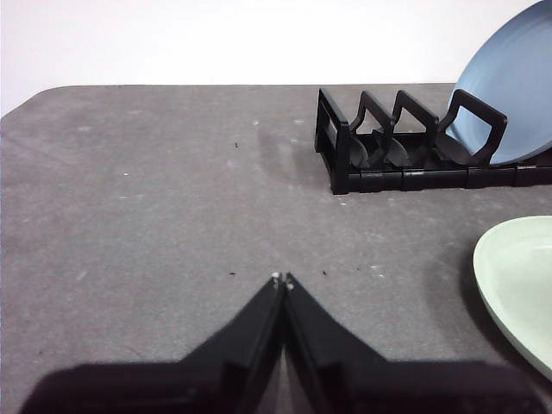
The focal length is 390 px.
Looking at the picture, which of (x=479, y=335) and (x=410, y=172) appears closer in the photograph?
(x=479, y=335)

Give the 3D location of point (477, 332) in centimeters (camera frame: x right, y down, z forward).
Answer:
(13.3, 8.5, 26.8)

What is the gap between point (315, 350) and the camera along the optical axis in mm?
82

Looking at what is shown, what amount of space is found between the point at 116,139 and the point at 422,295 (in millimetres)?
423

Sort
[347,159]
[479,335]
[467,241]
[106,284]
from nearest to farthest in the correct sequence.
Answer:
1. [479,335]
2. [106,284]
3. [467,241]
4. [347,159]

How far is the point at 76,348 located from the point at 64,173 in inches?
9.96

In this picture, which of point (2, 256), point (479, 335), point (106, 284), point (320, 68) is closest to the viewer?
point (479, 335)

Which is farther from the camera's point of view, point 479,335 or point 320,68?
point 320,68

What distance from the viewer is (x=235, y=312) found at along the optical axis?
10.81 inches

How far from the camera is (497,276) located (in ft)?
1.000

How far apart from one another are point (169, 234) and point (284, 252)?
0.104 metres

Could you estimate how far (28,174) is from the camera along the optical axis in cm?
43.0

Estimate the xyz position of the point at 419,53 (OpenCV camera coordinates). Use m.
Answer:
(0.267, -0.301, 0.766)

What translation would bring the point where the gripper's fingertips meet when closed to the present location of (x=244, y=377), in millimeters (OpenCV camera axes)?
(-7, 3, -64)

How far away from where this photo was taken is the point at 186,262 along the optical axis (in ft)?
1.040

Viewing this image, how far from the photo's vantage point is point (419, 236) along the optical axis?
0.359 metres

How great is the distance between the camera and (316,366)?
0.248 ft

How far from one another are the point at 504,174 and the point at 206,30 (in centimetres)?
54.8

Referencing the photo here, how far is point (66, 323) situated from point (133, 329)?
0.149ft

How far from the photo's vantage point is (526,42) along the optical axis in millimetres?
465

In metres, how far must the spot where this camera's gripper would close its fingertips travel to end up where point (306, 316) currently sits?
0.035

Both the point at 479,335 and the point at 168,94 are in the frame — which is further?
the point at 168,94

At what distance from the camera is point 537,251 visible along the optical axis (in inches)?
12.99

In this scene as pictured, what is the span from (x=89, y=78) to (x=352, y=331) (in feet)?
2.270

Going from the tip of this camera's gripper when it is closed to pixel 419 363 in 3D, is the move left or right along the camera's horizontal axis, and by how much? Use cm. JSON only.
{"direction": "right", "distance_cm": 2.0}

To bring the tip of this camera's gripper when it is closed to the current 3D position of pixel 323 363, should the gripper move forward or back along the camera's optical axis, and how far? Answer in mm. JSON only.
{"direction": "back", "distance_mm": 56}

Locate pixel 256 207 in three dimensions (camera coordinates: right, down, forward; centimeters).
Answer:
(-2.6, 0.0, 39.1)
